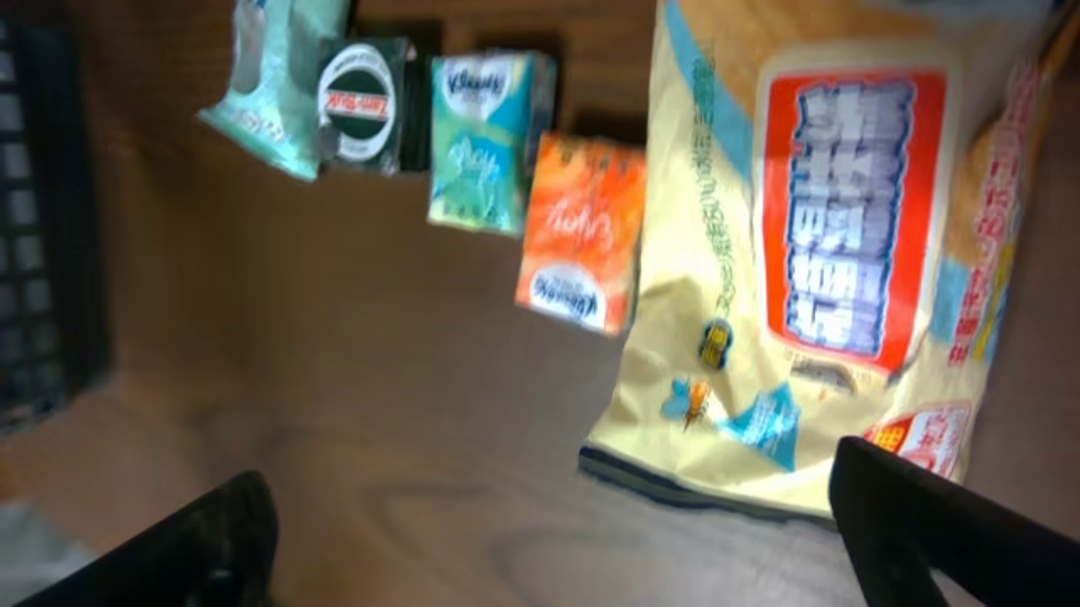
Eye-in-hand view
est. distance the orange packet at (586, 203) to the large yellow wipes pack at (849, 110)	93 millimeters
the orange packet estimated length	70 millimeters
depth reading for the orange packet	210 millimeters
